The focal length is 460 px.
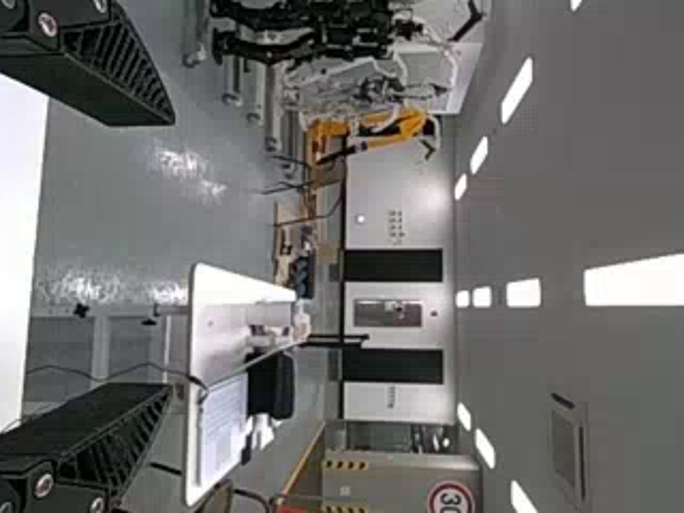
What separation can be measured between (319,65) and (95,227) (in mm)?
3644

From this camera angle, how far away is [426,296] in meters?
8.962

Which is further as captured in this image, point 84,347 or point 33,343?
point 84,347

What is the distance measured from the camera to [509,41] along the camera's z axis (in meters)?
5.838

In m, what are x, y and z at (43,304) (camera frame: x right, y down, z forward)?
(-1.051, 0.170, 1.620)

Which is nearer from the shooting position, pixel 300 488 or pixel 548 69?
pixel 548 69

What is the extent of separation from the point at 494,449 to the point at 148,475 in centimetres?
558.1

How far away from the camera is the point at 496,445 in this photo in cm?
639.6

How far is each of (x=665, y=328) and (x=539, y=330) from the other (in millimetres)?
2226

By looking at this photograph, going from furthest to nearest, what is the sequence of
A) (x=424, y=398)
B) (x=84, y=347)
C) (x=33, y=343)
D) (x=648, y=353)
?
(x=424, y=398) > (x=648, y=353) > (x=84, y=347) > (x=33, y=343)

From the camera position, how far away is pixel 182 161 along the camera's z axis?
2686 millimetres

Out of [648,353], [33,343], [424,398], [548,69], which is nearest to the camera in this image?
[33,343]

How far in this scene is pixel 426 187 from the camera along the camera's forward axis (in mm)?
8838

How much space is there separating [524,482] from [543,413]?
44.81 inches

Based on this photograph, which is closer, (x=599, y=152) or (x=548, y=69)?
(x=599, y=152)

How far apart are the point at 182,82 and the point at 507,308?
4848 millimetres

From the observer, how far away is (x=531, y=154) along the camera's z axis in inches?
198.28

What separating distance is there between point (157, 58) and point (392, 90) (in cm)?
216.5

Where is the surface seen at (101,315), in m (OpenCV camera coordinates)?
(-0.676, 0.166, 1.297)

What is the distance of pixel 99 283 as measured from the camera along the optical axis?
6.363 feet

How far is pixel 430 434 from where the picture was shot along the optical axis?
9111 millimetres

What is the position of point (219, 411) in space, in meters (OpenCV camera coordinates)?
(-0.344, 0.435, 1.294)

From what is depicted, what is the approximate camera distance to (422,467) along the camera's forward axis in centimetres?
762.8
